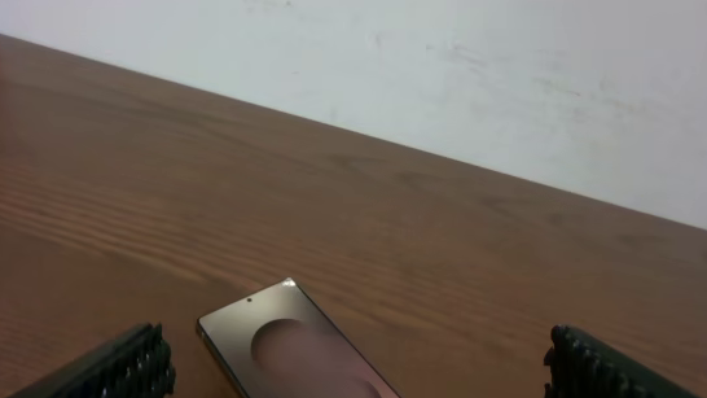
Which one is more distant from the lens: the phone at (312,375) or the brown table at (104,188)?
The brown table is further.
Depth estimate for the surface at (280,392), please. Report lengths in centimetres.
I'd say 24.5 centimetres.
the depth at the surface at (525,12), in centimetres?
51.5 centimetres.
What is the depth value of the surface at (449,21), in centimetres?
The surface at (449,21) sits about 52.7 centimetres away.
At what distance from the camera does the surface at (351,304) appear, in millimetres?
Maybe 330 millimetres.
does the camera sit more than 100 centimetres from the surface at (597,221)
no
